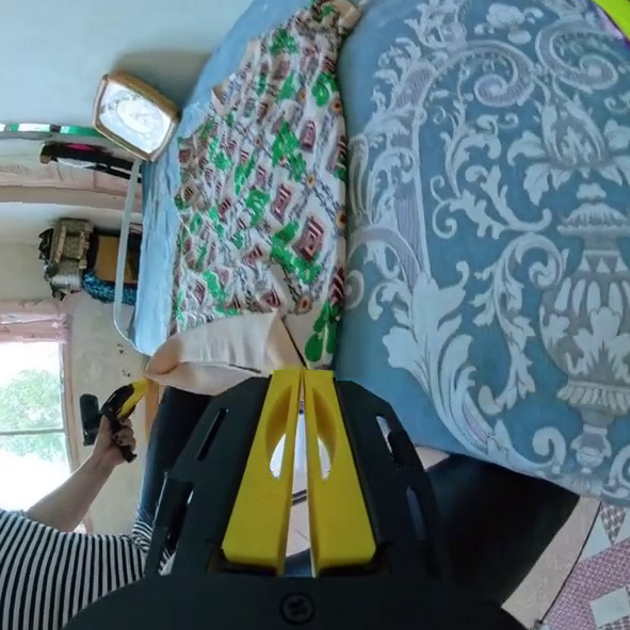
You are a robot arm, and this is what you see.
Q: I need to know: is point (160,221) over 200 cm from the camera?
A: No
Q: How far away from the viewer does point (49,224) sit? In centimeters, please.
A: 249 cm
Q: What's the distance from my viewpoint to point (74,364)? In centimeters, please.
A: 331 cm
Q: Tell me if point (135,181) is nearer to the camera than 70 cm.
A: No
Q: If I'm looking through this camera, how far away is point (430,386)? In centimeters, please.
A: 24 cm
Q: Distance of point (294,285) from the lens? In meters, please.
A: 0.41 m
